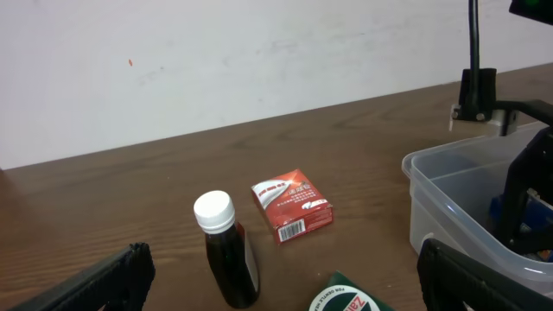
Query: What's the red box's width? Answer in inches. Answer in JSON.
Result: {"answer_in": 2.7}
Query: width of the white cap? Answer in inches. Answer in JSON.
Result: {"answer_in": 1.2}
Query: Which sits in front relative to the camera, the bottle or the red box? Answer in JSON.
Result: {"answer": "bottle"}
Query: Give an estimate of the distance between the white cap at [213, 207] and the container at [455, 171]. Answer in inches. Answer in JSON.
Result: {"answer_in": 8.9}
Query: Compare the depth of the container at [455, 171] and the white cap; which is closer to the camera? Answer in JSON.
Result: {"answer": "white cap"}
